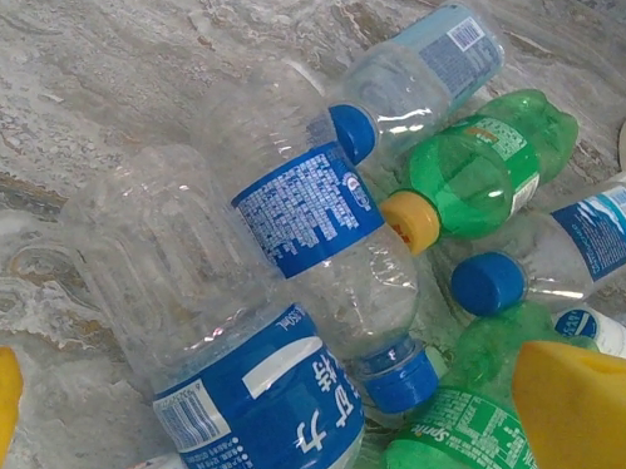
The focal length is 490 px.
- For the green bottle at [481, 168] to end up at the blue label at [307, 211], does it shift right or left?
- left
- Quick question: up or down in the image to get the gripper away from the barcode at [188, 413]?
- up
- For horizontal centring in the photo, must the barcode travel left or right?
- right
